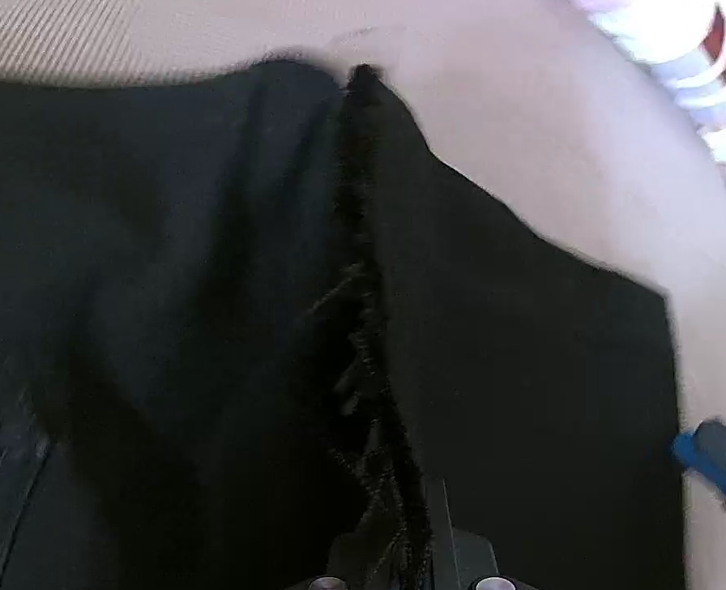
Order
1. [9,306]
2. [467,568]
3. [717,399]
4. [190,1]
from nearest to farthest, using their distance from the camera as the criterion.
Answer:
[467,568] < [9,306] < [190,1] < [717,399]

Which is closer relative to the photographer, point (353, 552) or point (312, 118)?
point (353, 552)

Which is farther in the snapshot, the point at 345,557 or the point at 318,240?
the point at 318,240

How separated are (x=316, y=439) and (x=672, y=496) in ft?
0.711

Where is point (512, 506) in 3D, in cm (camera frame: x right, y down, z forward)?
(5.2, 7.4, 15.8)

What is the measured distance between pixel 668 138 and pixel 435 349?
18.82 inches

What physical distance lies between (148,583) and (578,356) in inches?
7.19

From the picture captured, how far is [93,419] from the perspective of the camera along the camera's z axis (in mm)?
103

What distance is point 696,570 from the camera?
0.248 m

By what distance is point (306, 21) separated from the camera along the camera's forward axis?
193 millimetres

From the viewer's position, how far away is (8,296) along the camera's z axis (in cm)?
9.5

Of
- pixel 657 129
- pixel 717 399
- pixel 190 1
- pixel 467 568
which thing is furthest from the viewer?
pixel 657 129

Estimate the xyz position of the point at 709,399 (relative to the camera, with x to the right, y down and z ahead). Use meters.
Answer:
(0.281, 0.078, 0.326)

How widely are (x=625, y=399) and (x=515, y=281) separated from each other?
0.282ft

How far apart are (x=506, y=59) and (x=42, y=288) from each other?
0.940ft

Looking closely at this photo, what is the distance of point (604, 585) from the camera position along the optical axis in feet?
0.565

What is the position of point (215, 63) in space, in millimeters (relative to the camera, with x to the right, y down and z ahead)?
(-54, -84, 161)

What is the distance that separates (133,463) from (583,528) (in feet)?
0.561

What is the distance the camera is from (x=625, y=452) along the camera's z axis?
20.2 cm

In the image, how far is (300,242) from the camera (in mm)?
146

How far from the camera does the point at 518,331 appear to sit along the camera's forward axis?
183 millimetres

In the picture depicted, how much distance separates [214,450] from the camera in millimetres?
117

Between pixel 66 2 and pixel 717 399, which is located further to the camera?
pixel 717 399
